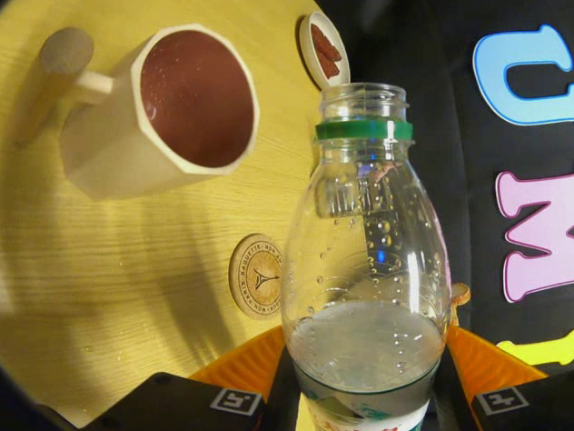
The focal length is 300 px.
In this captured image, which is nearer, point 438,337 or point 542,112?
point 438,337

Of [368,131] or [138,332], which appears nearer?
[368,131]

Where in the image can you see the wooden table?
(53, 278)

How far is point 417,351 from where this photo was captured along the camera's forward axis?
83 mm

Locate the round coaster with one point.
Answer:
[256, 275]

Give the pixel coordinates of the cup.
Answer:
(163,114)

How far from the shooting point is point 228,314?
0.243 metres

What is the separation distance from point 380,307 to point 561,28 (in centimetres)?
90.8

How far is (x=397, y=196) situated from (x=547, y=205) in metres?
0.624

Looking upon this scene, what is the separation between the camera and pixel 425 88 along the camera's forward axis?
57.3cm

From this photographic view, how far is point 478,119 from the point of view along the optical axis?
1.695 ft

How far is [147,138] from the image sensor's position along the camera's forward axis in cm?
8.3

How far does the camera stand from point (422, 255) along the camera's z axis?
0.084 meters

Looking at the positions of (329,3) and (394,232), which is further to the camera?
(329,3)

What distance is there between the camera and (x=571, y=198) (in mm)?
418

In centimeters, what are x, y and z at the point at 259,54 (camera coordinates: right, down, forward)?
(-6.3, -29.0, 41.4)

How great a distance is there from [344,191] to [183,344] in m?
0.186

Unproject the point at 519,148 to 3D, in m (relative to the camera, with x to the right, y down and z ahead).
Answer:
(0.485, -0.163, 0.474)

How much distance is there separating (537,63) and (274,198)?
699mm

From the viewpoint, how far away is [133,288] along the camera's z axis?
181mm

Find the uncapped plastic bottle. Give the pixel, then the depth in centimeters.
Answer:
(365,251), 8.5 centimeters
